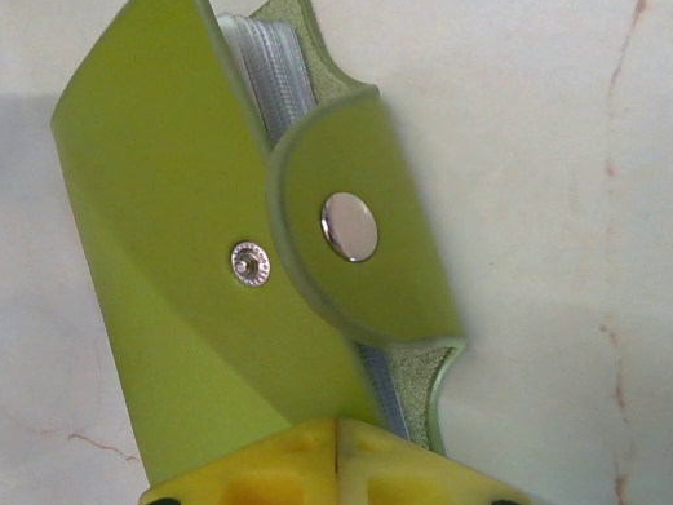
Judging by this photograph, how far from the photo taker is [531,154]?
82mm

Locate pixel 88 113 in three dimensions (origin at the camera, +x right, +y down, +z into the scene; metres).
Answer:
(-0.053, -0.030, 0.107)

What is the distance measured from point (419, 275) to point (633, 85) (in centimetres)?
4.1

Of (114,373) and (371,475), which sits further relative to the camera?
(114,373)

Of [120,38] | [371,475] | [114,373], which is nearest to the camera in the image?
[371,475]

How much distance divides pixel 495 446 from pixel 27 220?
0.169 m

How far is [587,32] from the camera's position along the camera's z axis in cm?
7.6

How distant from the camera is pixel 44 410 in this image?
18.6 cm

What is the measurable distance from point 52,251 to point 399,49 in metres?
0.137

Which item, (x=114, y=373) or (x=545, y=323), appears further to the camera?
(x=114, y=373)

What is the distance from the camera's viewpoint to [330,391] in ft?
0.294

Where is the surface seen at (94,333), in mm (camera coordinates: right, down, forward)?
(-77, 26, 160)

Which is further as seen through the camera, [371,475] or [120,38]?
[120,38]

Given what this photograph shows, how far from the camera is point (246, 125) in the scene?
0.084 m

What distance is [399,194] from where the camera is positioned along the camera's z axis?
8.3cm

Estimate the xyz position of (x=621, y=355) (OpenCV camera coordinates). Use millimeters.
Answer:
(44, 16, 77)

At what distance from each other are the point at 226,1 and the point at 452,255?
0.252ft

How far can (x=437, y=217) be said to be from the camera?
0.302 ft

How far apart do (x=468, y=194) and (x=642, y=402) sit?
42 millimetres

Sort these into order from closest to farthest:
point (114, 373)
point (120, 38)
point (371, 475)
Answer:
1. point (371, 475)
2. point (120, 38)
3. point (114, 373)

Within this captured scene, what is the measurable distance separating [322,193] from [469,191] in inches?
1.19

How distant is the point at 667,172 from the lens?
0.072 meters

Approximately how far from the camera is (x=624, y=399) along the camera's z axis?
78 mm
